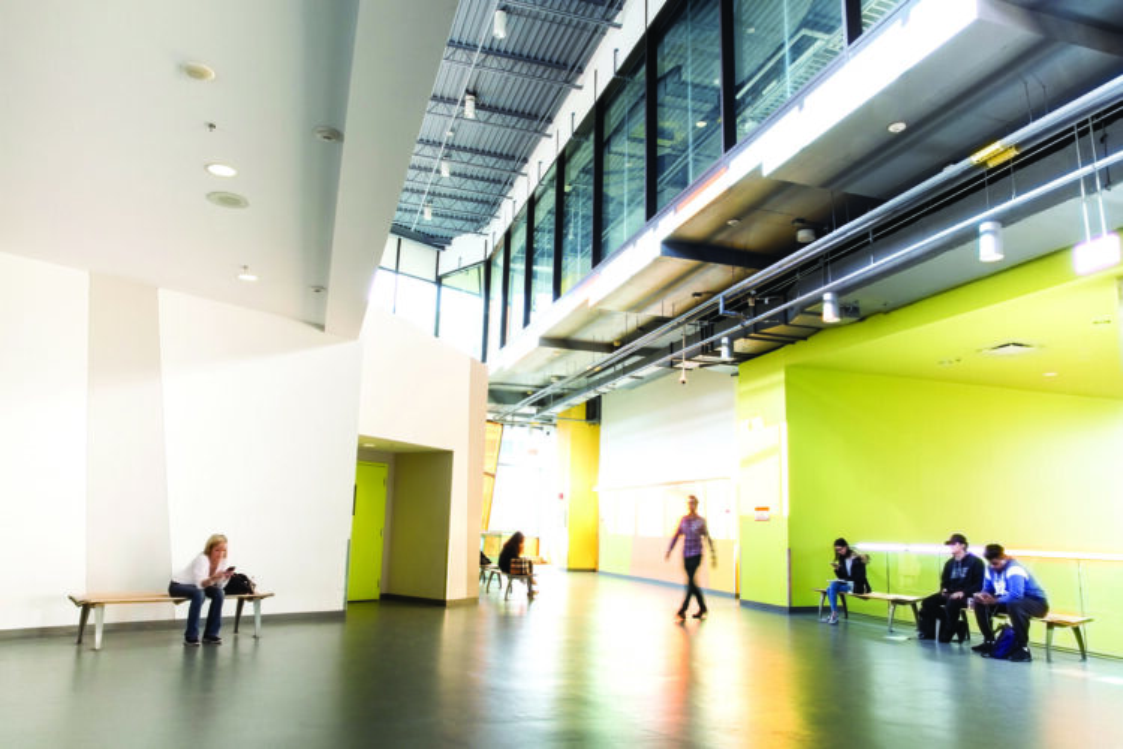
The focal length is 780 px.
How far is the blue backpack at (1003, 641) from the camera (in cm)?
797.3
